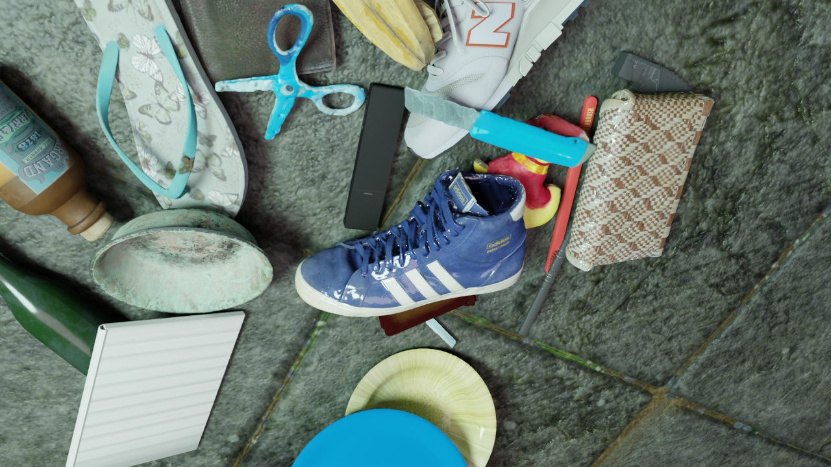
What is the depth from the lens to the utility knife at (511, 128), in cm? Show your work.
Opposite edges: (404, 102), (588, 158)
True size parallel to the image plane ~ 16.2 cm
Apparent size = sqrt((588 - 404)**2 + (158 - 102)**2) = 192 px
Focal length ~ 600 px
Depth = focal length * true size / apparent size = 600 * 16.2 / 192 = 50.6 cm
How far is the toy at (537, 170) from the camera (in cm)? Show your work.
Opposite edges: (473, 168), (588, 138)
True size parallel to the image plane ~ 12.1 cm
Apparent size = sqrt((588 - 473)**2 + (168 - 138)**2) = 119 px
Depth = focal length * true size / apparent size = 600 * 12.1 / 119 = 61.0 cm
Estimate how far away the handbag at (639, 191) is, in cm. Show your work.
Opposite edges: (661, 93), (602, 265)
True size parallel to the image plane ~ 18.6 cm
Apparent size = sqrt((661 - 602)**2 + (265 - 93)**2) = 182 px
Depth = focal length * true size / apparent size = 600 * 18.6 / 182 = 61.3 cm
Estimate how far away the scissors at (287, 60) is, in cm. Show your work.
Opposite edges: (271, 18), (362, 105)
True size parallel to the image plane ~ 10.8 cm
Apparent size = sqrt((362 - 271)**2 + (105 - 18)**2) = 126 px
Depth = focal length * true size / apparent size = 600 * 10.8 / 126 = 51.4 cm
